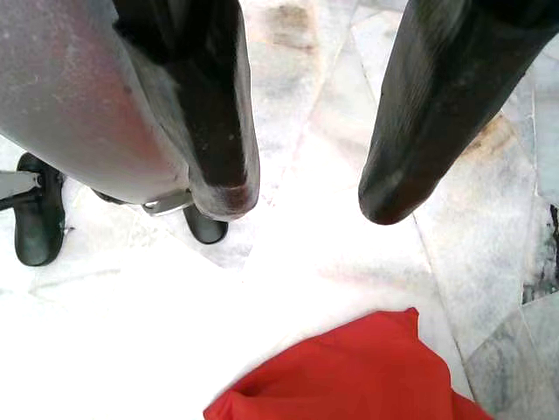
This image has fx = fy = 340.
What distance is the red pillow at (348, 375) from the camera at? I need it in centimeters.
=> 46.7 cm
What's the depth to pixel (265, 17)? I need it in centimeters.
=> 65.0 cm
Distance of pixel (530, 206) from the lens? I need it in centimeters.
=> 66.0 cm
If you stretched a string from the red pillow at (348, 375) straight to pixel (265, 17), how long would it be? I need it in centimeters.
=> 63.5 cm
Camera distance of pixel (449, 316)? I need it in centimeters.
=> 61.7 cm
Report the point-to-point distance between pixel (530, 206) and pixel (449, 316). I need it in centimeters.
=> 27.2 cm
